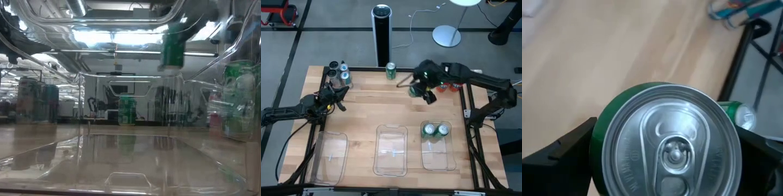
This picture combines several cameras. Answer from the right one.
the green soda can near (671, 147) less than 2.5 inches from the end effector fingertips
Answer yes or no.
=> yes
